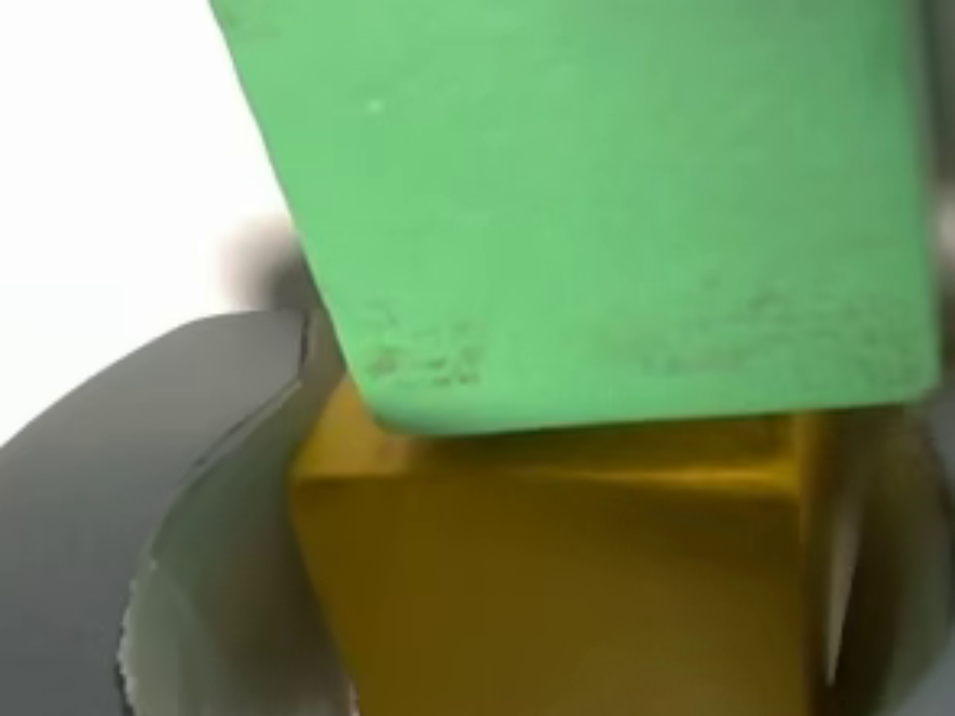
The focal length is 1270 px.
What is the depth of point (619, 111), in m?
0.077
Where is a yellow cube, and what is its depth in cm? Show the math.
Position in the image: (581, 620)
Edges: (318, 591), (832, 622)
Apparent span = √((832 - 318)² + (622 - 591)²) = 515 px
True span ≈ 4.0 cm
Depth = focal length × true span / apparent span = 1270 × 4.0 / 515 = 9.9 cm
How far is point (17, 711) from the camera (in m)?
0.075
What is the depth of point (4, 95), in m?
0.141
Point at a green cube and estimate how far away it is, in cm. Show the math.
Position in the image: (568, 21)
Edges: (247, 92), (917, 25)
Apparent span = √((917 - 247)² + (92 - 25)²) = 673 px
True span ≈ 4.1 cm
Depth = focal length × true span / apparent span = 1270 × 4.1 / 673 = 7.7 cm
